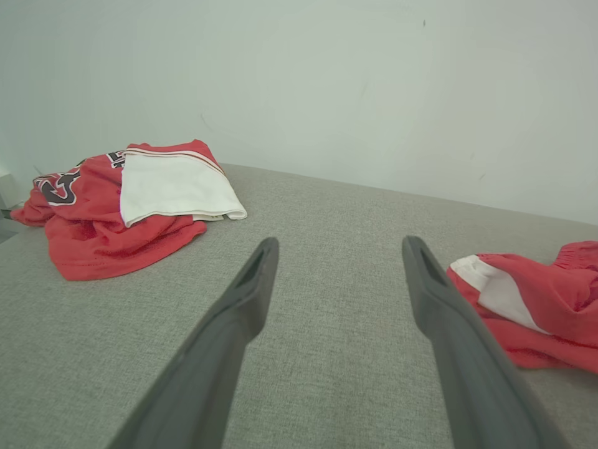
Question: Would you say the point at (522, 216) or the point at (215, 336) is farther from the camera?
Answer: the point at (522, 216)

Question: What's the camera depth reading for the point at (214, 406) in centimetres?
Answer: 6.3 cm

Question: What is the distance between the camera and the point at (514, 320) in centimetres?
Answer: 20.7 cm

Question: Camera-to-point at (228, 230) range in centimetres?
Answer: 33.2 cm

Question: Which is closest to the camera between the point at (549, 128) and the point at (223, 337)?
Answer: the point at (223, 337)

Question: I'd like to know the distance between the point at (223, 337) and the point at (514, 320). I need it in centimetres.
Answer: 23.1 cm

